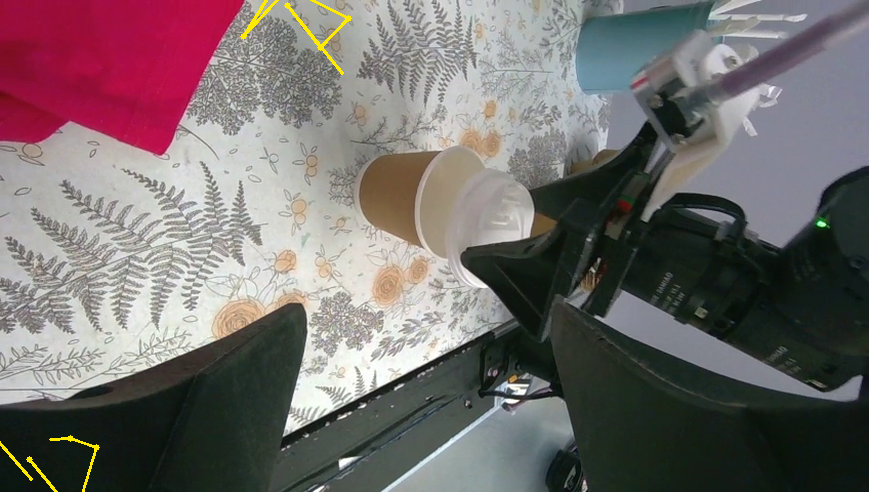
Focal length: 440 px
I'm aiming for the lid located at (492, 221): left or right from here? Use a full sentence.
With the gripper as reference, the lid located at (492, 221) sits to the right.
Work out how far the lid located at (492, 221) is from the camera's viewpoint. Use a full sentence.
In this image, the depth of the lid located at (492, 221) is roughly 32.1 cm.
